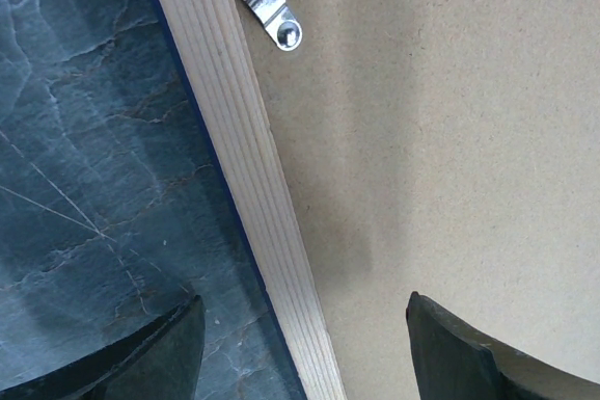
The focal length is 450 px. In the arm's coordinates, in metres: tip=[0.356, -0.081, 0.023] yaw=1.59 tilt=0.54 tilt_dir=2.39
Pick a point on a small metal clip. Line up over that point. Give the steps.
Small metal clip: pixel (281, 25)
Spot straight below the gripper: (306, 305)
Gap right in the picture ≈ -0.005 m
Gap up in the picture ≈ 0.083 m
Picture right, in the arm's axes = (cos(yaw), sin(yaw)) = (cos(1.59), sin(1.59)) = (-0.019, 1.000)
Picture up, in the arm's axes = (-sin(yaw), cos(yaw)) = (-1.000, -0.019)
Move = gap right × picture right + gap up × picture up = -0.005 × (-0.019, 1.000) + 0.083 × (-1.000, -0.019) = (-0.083, -0.007) m
Goal = tip + move = (0.356, -0.081) + (-0.083, -0.007) = (0.273, -0.088) m
Distance to move = √((-0.083)² + (-0.007)²) = 0.083 m
Lined up before the move (within 0.02 m)? 0.083 ≥ 0.02, so no
